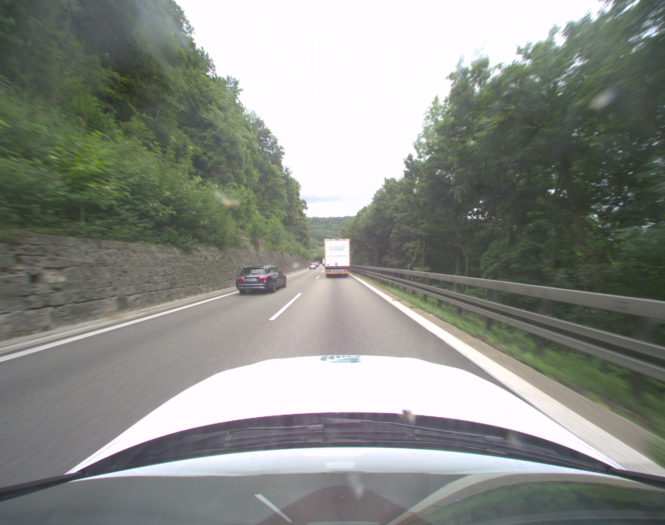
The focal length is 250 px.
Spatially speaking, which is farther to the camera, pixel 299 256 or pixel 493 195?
pixel 299 256

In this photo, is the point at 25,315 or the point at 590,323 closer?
the point at 25,315

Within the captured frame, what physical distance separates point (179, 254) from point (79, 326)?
533 centimetres

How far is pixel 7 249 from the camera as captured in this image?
550 centimetres

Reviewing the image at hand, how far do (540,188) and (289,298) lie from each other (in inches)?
461

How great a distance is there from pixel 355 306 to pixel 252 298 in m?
5.48

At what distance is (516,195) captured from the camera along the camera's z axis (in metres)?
10.9

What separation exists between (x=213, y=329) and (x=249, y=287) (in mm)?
5145

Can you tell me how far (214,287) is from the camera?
13.9 m

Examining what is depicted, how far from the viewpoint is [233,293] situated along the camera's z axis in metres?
11.2

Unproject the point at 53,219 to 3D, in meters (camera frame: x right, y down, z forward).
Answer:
(-7.60, -1.11, 6.68)

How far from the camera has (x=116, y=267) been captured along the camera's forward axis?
26.7 feet

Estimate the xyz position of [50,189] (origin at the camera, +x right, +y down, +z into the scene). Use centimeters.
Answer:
(-744, -183, 647)

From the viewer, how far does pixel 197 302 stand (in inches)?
416

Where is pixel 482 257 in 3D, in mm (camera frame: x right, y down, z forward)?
(7428, -178, 12678)

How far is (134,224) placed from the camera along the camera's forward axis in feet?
30.9

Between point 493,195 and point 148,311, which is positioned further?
point 493,195

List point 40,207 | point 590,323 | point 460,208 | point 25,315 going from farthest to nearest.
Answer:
point 460,208, point 590,323, point 40,207, point 25,315

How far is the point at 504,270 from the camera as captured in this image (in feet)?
40.0

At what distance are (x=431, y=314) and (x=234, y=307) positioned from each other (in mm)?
6764

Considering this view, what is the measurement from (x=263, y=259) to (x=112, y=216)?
1657cm

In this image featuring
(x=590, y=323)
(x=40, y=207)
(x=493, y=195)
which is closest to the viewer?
(x=40, y=207)

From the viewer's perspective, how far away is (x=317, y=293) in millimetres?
13101
